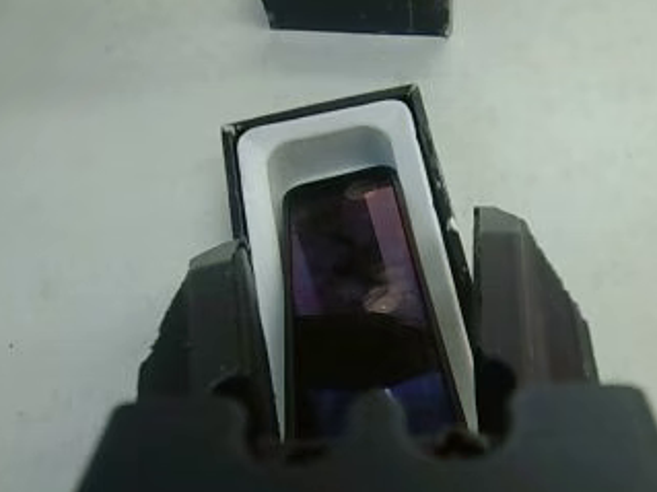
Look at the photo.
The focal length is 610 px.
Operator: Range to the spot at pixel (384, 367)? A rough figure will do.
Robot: Approximately 5 inches.
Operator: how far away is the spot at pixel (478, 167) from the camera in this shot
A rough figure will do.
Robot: Approximately 6 inches.
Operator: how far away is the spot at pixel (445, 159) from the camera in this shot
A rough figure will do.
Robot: Approximately 6 inches.
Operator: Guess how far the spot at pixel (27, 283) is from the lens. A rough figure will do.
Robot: Approximately 7 inches.
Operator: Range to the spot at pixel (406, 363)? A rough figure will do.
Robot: Approximately 5 inches.
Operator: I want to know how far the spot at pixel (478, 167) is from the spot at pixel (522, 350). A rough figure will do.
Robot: Approximately 3 inches.
